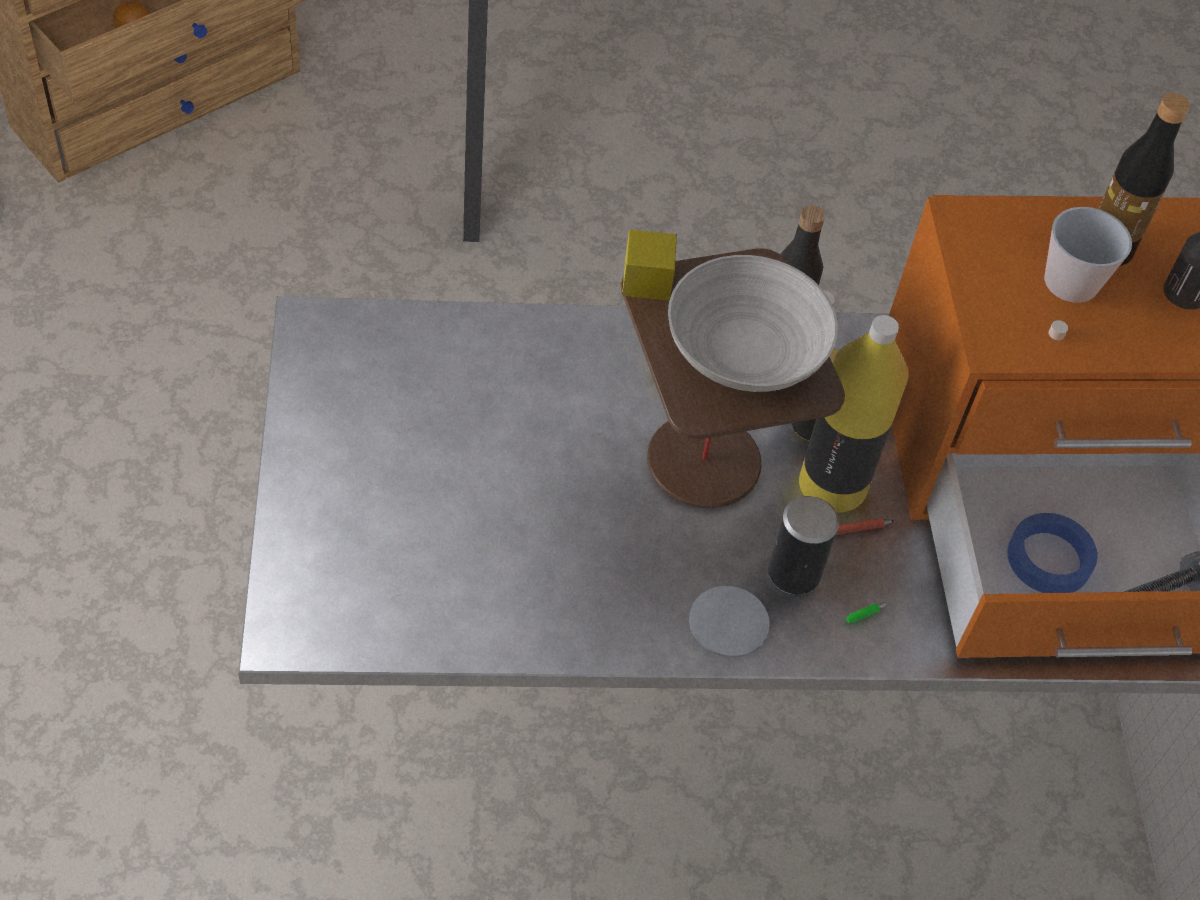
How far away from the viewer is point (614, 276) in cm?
357.1

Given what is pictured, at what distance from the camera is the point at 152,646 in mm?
2986

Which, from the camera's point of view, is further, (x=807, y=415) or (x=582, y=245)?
(x=582, y=245)

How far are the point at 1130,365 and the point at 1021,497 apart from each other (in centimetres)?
28.4

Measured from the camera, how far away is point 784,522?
202.0 centimetres

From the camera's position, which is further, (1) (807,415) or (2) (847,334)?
(2) (847,334)

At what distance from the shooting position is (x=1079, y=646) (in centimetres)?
205.0

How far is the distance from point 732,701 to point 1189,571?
106.3cm

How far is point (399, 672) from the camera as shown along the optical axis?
2.00 metres

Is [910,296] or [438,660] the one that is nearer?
[438,660]

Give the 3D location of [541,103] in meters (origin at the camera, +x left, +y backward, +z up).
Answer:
(0.129, -3.855, 0.767)

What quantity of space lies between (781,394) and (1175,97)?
535mm

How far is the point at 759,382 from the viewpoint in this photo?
196.7cm

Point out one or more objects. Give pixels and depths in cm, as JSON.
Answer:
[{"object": "block", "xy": [649, 264], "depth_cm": 199.4}]

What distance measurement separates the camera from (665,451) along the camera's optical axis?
2.20 meters

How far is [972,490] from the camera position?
2.20m

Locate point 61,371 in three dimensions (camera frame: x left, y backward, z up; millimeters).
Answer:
(1025, -3315, 149)

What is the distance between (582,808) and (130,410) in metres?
1.15
